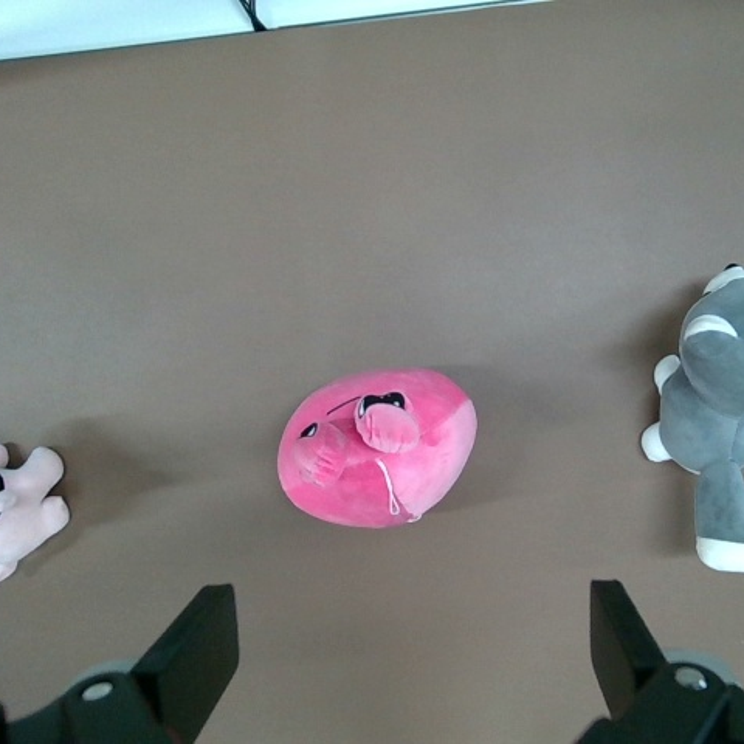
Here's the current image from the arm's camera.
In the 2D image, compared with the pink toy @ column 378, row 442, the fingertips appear lower.
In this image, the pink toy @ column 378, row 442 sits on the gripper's left.
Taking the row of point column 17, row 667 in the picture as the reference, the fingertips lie above it.
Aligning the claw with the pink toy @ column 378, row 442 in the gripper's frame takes 4 centimetres left and 3 centimetres down.
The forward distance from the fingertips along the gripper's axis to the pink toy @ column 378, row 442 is 30 centimetres.
